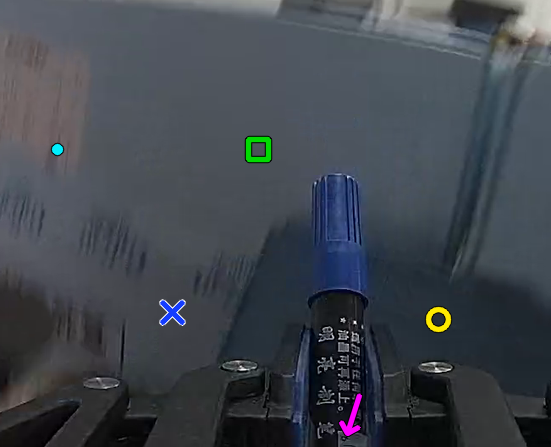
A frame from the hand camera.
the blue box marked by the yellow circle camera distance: 23.7 cm
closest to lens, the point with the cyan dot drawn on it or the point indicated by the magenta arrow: the point indicated by the magenta arrow
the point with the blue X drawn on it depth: 35.0 cm
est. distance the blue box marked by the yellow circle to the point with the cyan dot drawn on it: 25.1 cm
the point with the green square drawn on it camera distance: 30.2 cm
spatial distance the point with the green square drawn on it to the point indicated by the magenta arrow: 20.5 cm
